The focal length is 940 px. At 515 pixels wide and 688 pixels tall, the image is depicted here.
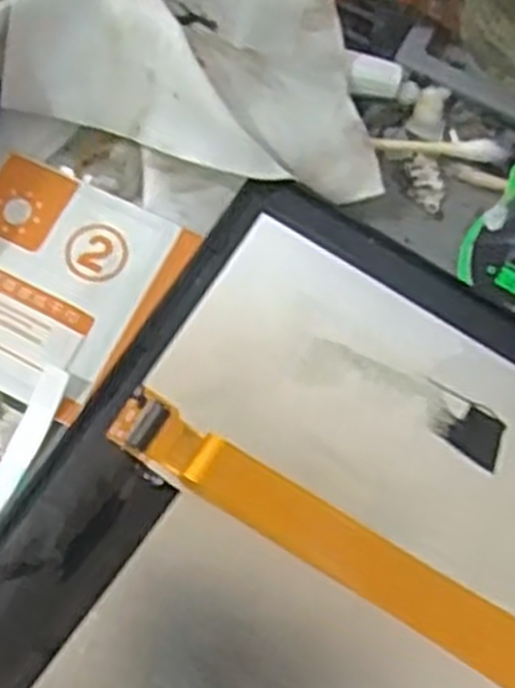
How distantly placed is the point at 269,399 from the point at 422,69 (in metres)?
0.090

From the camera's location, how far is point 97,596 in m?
0.173

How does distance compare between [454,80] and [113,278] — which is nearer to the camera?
[113,278]

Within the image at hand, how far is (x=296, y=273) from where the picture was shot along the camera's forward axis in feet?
0.644

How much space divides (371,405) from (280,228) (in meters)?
0.041

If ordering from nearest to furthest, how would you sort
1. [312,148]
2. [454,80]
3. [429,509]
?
[429,509] → [312,148] → [454,80]

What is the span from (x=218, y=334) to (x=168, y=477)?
31 millimetres

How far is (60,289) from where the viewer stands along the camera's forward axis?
0.201 metres

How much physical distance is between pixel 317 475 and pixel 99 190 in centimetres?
8.0

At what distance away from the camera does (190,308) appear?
192 mm

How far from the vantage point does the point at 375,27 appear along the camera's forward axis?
233mm

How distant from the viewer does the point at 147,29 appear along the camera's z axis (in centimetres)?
19.7

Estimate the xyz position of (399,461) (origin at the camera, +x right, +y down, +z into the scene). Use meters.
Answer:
(0.027, 0.023, 0.187)

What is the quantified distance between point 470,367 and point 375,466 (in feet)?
0.092

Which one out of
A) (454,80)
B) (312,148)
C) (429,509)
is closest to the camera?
(429,509)

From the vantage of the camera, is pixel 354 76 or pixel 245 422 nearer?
pixel 245 422

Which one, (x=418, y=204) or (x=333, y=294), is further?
(x=418, y=204)

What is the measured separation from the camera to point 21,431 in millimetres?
191

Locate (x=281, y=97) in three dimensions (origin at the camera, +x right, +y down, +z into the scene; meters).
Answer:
(0.004, -0.053, 0.209)

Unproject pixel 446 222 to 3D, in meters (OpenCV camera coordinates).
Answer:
(0.041, -0.026, 0.219)

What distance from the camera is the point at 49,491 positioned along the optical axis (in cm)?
17.8

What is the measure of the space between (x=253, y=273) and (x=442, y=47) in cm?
8.0

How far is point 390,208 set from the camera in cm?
21.9
